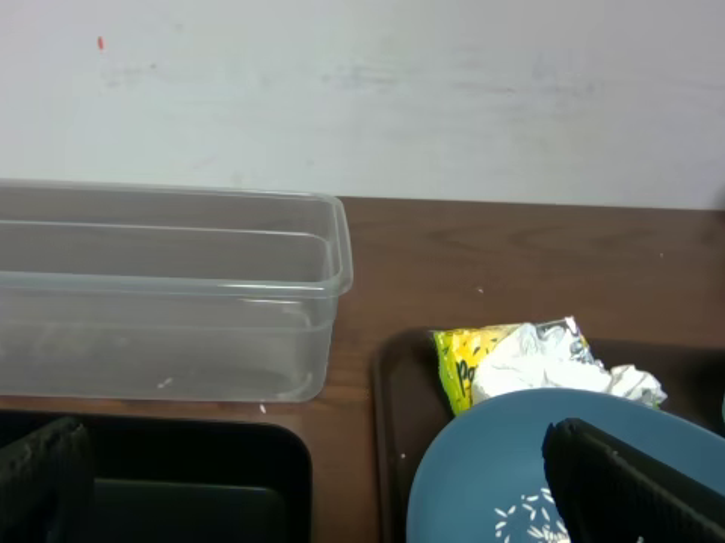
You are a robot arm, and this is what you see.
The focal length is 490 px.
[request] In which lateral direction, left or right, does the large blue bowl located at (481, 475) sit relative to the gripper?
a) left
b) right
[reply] b
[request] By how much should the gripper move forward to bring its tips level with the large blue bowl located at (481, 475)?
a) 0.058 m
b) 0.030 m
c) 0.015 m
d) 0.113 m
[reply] d
